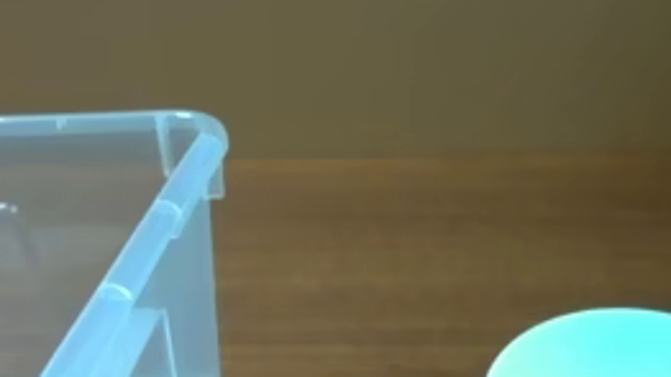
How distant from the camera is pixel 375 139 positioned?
638 mm

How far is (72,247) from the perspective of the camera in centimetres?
38.3

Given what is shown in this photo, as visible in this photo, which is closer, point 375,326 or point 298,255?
point 375,326

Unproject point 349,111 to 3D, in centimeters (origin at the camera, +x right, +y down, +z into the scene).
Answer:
(1.3, -5.8, 62.9)

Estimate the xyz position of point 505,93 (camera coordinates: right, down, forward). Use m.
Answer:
(0.128, -0.071, 0.611)

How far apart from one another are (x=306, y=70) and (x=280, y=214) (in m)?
0.116

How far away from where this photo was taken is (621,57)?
589mm

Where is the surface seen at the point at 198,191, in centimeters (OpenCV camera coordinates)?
(-4.6, 0.1, 29.9)

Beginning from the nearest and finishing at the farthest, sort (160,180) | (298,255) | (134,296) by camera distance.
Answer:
(134,296), (160,180), (298,255)

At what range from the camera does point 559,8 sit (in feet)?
1.896

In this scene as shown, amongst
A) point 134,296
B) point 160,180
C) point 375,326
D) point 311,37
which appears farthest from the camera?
point 311,37

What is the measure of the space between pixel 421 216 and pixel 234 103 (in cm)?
17.6

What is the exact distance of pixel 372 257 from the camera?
20.00 inches

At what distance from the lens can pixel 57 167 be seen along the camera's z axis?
36.6 cm

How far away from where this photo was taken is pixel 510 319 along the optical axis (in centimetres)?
43.7

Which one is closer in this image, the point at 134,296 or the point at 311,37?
the point at 134,296

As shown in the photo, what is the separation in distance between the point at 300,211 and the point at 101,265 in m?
0.201

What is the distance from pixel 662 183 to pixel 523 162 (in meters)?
0.103

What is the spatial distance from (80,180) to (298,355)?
138 mm

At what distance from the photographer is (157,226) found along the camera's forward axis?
270 mm

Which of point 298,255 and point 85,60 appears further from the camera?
point 85,60

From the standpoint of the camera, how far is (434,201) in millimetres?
568

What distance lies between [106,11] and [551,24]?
1.036 feet
